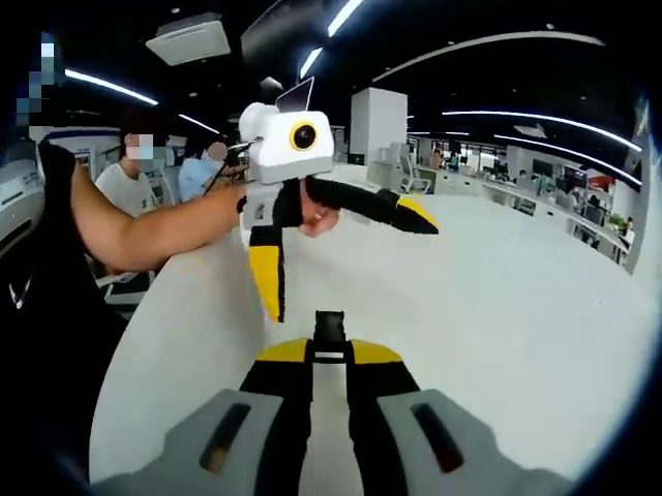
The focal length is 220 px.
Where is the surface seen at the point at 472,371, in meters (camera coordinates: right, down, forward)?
(0.117, 0.101, 0.131)

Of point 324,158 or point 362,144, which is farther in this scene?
point 362,144

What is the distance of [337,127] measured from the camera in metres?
5.28

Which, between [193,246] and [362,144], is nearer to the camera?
[193,246]

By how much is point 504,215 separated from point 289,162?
826 millimetres

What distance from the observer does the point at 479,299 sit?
0.22 meters

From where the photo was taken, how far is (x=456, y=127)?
13.444 feet

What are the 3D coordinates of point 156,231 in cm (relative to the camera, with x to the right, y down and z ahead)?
(-27.3, -2.7, 26.6)

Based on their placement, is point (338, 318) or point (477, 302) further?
point (477, 302)

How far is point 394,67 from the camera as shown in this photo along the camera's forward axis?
9.322 ft

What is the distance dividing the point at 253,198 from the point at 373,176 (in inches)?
189.30

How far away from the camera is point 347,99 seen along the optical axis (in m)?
4.86

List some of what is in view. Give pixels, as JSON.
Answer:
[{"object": "tabletop", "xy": [518, 310]}]

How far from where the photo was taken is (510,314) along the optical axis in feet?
0.62

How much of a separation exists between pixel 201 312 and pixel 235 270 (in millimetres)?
89

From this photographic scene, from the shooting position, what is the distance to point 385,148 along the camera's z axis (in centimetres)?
438.0

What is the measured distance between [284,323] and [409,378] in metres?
0.14

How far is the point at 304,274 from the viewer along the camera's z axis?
26.9 centimetres
